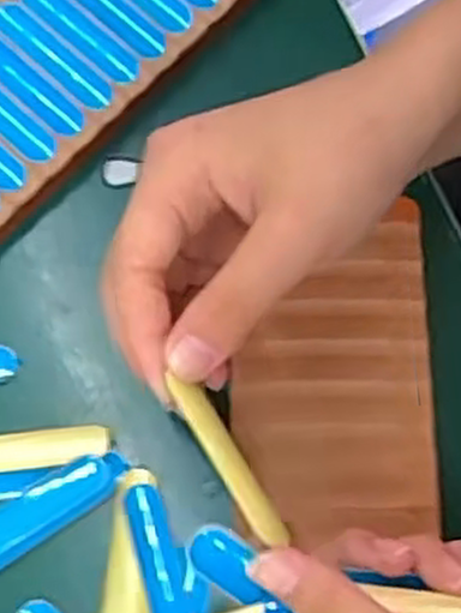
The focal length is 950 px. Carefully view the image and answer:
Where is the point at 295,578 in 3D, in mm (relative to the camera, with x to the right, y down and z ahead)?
(18, 76, 264)

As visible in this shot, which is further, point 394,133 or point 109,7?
point 109,7

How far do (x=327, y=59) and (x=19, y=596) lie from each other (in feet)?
0.826

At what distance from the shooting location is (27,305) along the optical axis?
0.378 m

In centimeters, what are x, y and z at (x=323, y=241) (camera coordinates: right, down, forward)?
(2.7, -1.9, 27.6)

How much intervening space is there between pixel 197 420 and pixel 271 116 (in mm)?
93

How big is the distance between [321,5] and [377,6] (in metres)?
0.311

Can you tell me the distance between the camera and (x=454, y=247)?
1.225ft

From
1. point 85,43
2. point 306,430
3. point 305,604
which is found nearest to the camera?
point 305,604

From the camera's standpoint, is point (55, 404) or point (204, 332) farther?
point (55, 404)

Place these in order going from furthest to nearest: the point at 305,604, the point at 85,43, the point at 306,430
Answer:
the point at 85,43
the point at 306,430
the point at 305,604

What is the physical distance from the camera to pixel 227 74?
16.17 inches

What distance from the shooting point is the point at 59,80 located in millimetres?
387

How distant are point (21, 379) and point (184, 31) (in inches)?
6.14

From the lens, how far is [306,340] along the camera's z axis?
359mm

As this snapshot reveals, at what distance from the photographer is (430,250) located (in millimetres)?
371

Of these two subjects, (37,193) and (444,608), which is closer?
(444,608)

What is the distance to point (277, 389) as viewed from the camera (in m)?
0.353

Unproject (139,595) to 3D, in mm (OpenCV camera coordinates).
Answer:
(-32, 103, 338)

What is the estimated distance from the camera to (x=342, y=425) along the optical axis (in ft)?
1.151

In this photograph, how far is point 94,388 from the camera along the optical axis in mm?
368

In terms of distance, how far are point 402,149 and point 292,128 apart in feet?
0.113

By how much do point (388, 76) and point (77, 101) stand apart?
0.469 ft
